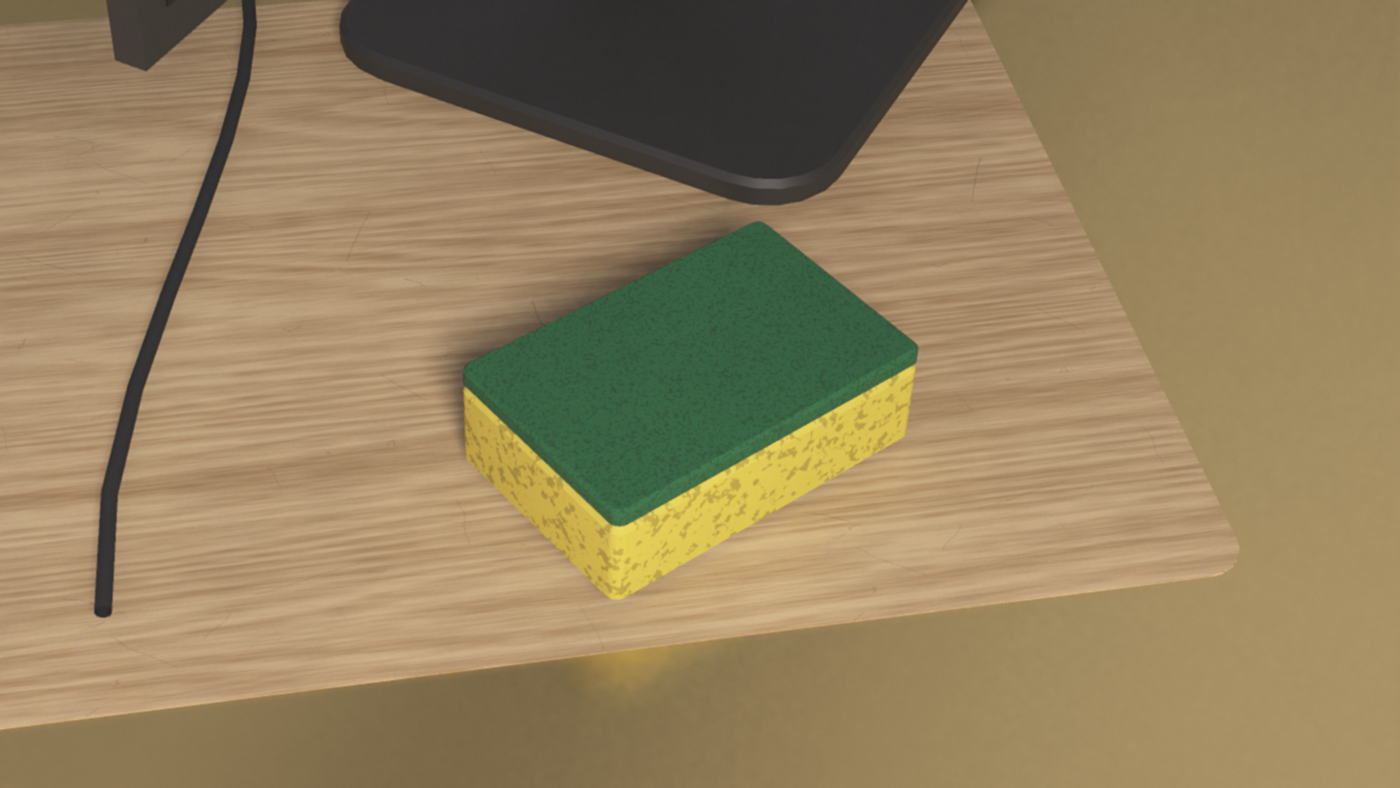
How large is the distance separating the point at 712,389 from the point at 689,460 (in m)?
0.03

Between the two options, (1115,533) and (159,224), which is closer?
(1115,533)

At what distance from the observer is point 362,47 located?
29.06 inches

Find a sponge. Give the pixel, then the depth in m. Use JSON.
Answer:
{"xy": [686, 406], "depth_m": 0.596}

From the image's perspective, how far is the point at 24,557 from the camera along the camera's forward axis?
1.946 ft

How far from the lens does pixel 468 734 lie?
1.839 ft

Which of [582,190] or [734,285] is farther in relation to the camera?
[582,190]

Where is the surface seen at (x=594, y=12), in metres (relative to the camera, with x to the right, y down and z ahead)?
(-0.033, -0.121, 0.757)

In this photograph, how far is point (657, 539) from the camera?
1.919ft

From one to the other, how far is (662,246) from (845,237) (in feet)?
0.18

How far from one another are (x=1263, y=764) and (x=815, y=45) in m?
0.29

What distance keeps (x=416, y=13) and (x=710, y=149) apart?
4.41 inches

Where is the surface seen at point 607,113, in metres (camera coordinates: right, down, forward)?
(-0.028, -0.084, 0.719)

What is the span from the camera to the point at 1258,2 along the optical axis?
798 mm

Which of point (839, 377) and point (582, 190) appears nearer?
point (839, 377)

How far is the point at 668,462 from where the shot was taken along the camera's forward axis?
0.58 meters

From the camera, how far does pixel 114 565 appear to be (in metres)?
0.59

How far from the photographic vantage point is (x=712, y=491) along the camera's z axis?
58.9 cm
